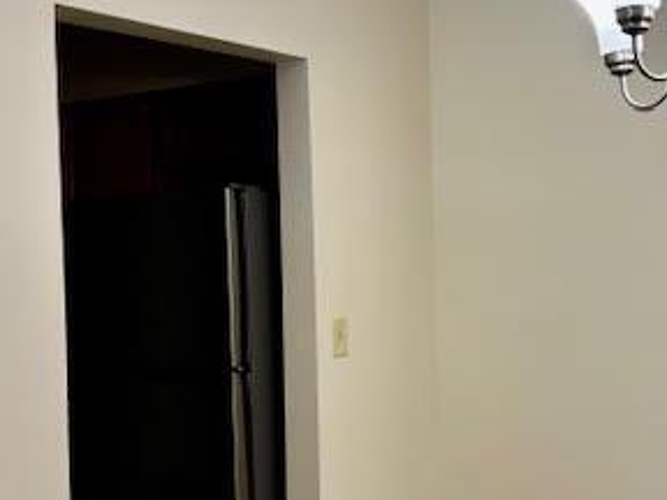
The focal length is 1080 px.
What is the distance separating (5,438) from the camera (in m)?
2.33

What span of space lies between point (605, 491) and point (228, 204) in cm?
141

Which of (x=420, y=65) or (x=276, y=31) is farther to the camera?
(x=420, y=65)

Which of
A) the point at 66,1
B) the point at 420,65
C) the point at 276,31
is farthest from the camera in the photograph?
the point at 420,65

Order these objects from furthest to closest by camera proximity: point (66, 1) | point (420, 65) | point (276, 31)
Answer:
point (420, 65)
point (276, 31)
point (66, 1)

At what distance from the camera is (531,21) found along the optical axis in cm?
332

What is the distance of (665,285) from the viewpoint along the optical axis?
307cm

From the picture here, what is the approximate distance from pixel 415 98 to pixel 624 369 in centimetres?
110

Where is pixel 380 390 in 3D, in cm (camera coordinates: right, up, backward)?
(15, -43, -333)

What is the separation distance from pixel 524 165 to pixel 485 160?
14cm

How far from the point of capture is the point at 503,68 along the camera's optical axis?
3387 mm

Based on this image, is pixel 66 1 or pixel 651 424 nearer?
pixel 66 1

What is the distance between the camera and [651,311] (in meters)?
3.10

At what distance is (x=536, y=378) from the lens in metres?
3.32

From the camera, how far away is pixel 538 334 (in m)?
3.31

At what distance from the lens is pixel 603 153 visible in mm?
3185

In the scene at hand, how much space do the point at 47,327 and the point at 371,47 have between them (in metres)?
1.41

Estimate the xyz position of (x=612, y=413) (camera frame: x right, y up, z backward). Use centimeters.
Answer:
(84, -49, -317)

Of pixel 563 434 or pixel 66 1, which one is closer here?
pixel 66 1

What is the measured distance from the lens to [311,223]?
311 centimetres

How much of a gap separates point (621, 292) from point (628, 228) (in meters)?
0.19

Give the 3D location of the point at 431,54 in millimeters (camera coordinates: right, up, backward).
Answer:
(326, 643, -3554)

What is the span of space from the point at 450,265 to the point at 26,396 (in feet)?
5.11
